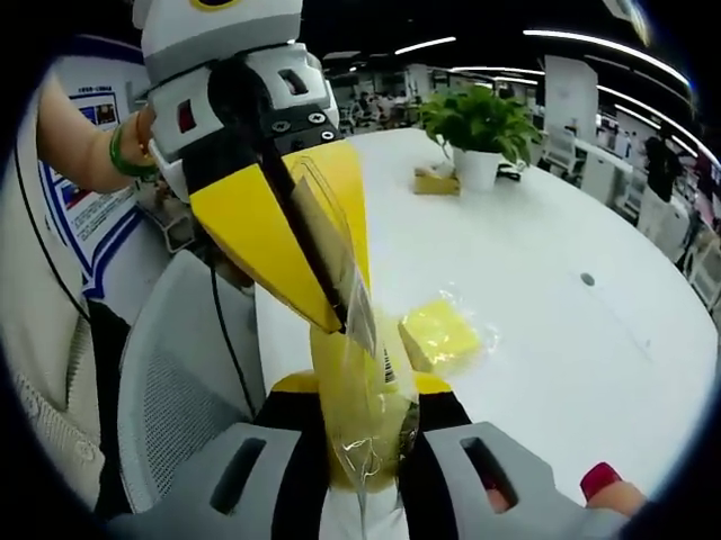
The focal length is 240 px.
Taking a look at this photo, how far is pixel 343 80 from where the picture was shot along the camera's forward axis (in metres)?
4.15

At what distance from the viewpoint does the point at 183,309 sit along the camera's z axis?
25.4cm

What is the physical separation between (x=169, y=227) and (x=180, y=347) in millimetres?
1825

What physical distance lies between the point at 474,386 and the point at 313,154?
0.29 meters

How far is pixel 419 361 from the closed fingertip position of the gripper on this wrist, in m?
0.15

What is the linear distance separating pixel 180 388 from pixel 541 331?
0.48m

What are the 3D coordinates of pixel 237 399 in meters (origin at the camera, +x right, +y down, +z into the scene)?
(-0.166, 0.178, 0.249)

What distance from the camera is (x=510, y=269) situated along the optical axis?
0.38 meters

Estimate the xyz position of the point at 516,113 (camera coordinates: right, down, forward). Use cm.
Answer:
(42.3, -42.1, 44.8)

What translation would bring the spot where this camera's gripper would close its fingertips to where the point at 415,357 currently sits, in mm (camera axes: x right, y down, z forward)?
(52, 53, 137)

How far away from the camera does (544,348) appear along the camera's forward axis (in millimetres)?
251

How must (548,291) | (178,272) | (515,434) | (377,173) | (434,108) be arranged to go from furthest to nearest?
(377,173) > (434,108) > (548,291) > (178,272) > (515,434)

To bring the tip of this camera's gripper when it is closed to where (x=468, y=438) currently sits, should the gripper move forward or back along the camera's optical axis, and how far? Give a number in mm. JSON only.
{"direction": "back", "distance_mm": 78}

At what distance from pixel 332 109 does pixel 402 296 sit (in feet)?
1.05

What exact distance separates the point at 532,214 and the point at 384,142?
3.329 feet

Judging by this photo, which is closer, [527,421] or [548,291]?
[527,421]

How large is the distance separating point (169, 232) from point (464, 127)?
2.06 meters

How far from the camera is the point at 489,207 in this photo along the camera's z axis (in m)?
0.56

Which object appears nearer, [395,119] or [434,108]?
[434,108]

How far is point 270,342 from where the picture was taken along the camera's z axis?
328 millimetres

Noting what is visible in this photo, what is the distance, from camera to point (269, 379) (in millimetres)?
280

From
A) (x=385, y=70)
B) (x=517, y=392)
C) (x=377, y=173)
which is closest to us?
(x=517, y=392)

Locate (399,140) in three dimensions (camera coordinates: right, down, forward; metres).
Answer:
(0.227, -0.773, 1.301)

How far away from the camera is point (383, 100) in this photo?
174.31 inches

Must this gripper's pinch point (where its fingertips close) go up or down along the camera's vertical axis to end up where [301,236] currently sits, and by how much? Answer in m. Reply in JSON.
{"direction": "up", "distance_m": 0.062}

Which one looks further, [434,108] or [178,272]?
[434,108]

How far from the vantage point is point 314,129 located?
0.07 m
